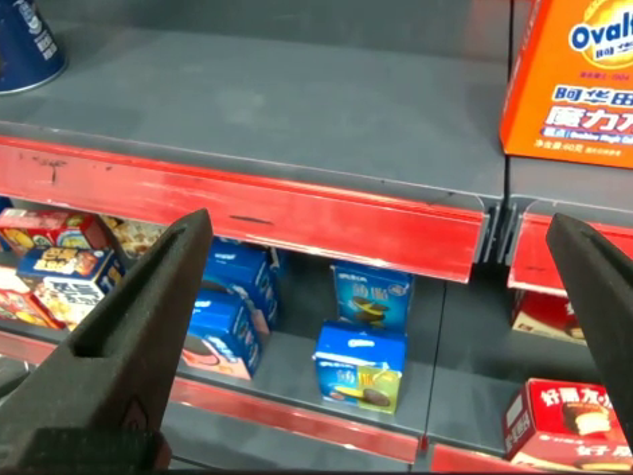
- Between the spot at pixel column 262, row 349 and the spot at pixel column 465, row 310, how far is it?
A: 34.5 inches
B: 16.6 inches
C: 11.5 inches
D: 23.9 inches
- C
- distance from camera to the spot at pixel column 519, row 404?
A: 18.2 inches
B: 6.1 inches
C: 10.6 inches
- A
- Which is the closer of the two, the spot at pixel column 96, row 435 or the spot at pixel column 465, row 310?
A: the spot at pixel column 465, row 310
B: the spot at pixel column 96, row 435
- B
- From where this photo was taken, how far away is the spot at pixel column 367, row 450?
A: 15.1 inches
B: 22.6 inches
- B
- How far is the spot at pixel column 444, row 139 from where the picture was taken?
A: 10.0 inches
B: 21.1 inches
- A
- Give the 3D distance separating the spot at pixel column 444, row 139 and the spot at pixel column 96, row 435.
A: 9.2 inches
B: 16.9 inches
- A
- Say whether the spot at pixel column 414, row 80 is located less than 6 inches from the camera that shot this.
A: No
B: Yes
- A
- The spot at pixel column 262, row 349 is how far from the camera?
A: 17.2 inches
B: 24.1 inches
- B
